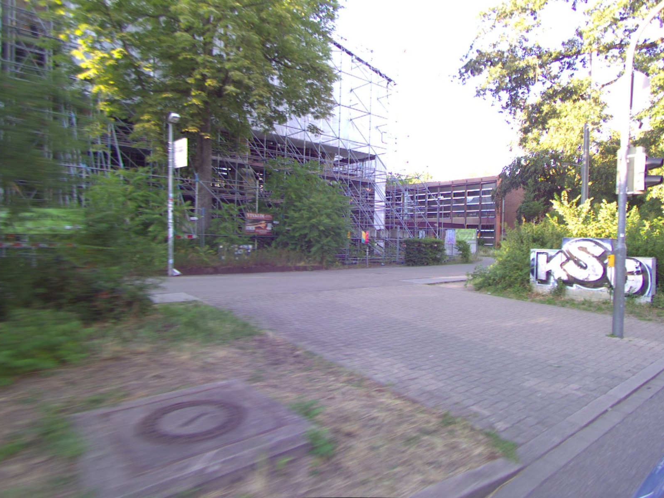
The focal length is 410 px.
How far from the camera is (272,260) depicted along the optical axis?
1500 centimetres

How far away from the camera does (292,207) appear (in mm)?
17287

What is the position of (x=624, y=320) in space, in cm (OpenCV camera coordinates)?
(567, 133, 773)

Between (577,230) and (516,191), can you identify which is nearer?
(577,230)

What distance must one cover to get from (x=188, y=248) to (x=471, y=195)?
40837 millimetres

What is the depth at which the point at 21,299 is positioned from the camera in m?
4.85

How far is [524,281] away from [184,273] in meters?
9.97

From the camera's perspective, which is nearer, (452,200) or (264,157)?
(264,157)

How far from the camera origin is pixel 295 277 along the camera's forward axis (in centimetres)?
1265

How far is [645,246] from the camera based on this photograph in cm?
915

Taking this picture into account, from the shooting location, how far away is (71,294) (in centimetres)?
521

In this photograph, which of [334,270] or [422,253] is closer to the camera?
[334,270]

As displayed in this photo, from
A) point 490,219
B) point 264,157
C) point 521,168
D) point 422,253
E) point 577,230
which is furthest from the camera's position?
point 490,219

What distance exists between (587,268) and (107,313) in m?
10.1

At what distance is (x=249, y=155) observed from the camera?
25.8 metres

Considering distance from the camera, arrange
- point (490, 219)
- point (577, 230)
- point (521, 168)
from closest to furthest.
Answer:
point (577, 230)
point (521, 168)
point (490, 219)

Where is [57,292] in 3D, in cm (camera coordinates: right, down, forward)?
(-339, 52, 527)

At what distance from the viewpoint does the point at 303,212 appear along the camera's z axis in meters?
16.4

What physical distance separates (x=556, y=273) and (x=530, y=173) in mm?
30433

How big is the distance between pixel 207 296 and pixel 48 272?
3323mm

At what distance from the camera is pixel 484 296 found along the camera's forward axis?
10109 mm

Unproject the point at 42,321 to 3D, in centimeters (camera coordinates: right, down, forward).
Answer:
(-276, 66, 408)

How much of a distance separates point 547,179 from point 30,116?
132ft
